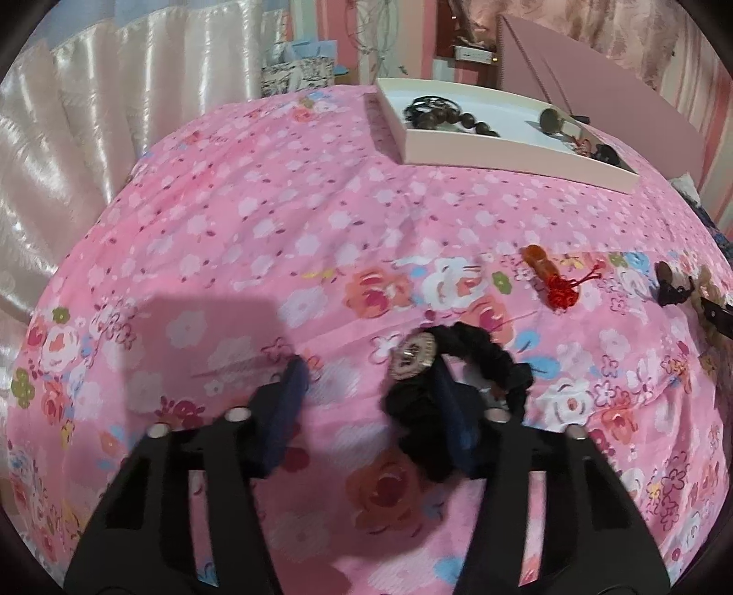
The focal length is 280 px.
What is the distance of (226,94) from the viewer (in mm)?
431

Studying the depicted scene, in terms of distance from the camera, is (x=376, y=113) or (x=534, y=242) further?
(x=376, y=113)

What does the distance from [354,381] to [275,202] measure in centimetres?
14.4

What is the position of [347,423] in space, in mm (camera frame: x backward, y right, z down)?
(-108, -8, 54)

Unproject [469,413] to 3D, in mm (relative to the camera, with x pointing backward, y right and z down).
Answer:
(-77, 32, 37)

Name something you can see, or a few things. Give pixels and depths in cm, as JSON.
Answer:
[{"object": "gathered black fabric scrunchie", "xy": [495, 361], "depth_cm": 10.9}, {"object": "pink floral bedspread", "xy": [257, 238], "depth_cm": 17.5}]

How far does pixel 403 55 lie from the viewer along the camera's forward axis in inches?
31.51

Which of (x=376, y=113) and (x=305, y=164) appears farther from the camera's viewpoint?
(x=376, y=113)

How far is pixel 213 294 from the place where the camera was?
0.482ft

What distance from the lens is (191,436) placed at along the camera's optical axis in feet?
0.214

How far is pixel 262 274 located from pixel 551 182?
281 mm

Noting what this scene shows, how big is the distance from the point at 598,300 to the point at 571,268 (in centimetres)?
3.1

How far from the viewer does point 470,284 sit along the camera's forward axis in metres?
0.151

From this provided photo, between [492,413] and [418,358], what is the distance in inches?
1.74

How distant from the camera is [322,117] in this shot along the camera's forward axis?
305 mm

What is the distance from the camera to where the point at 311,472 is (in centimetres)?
9.6

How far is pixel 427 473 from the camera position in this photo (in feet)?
0.305

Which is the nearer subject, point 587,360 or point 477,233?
point 587,360
